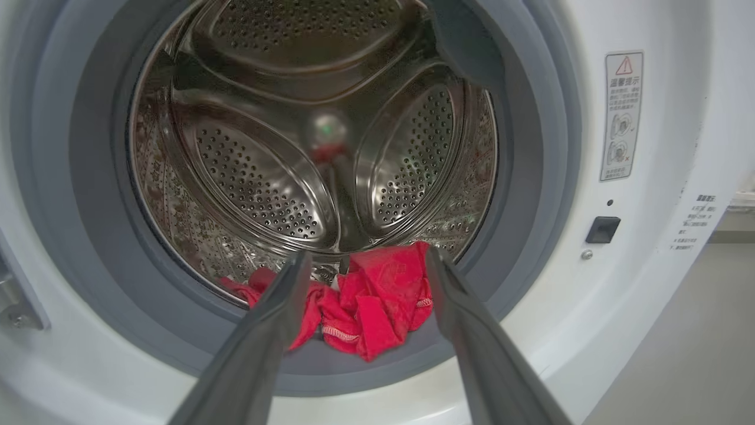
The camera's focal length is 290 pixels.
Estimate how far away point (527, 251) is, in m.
0.206
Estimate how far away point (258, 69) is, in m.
0.422
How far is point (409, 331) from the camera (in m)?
0.259
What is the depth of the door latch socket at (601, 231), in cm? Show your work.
Real span ≈ 2.1 cm
Endpoints: (597, 243), (608, 217)
Span in the image = √((608 − 597)² + (243 − 217)²) = 28 px
Depth = focal length × real span / span in the image = 290 × 2.1 / 28 = 21.8 cm
